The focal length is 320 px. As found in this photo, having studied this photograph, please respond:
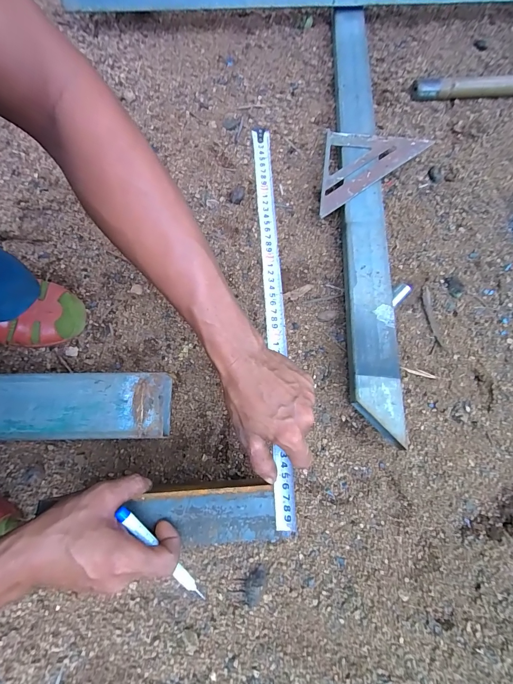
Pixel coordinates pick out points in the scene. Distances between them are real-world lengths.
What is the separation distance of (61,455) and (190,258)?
1.064ft

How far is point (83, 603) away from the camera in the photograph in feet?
1.226

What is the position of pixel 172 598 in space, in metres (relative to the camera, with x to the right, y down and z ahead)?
(-0.098, 0.301, 0.378)

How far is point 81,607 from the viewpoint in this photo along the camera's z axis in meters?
0.372

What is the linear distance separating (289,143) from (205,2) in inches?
12.97

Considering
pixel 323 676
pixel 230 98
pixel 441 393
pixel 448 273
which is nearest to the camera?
pixel 323 676

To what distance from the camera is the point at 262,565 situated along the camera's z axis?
0.387 metres

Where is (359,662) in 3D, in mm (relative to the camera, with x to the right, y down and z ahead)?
(118, 368, 369)

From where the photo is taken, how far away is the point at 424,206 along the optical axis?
0.563 meters

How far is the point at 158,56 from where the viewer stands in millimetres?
628

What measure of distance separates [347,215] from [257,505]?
0.431 meters

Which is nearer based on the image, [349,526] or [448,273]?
[349,526]

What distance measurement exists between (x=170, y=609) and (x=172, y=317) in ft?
1.186

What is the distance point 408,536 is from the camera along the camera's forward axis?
0.412 meters

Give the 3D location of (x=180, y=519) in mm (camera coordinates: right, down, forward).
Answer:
(-75, 173, 314)

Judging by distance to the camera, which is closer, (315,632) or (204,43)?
(315,632)

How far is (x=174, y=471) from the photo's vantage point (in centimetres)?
42.1

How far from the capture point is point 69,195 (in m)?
0.527

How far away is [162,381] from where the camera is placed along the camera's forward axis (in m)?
0.403

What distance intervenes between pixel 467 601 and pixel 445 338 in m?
0.341

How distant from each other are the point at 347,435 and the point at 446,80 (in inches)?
27.80

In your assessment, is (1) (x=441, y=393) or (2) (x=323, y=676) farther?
(1) (x=441, y=393)

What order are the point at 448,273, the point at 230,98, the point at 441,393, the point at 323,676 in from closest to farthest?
the point at 323,676 → the point at 441,393 → the point at 448,273 → the point at 230,98
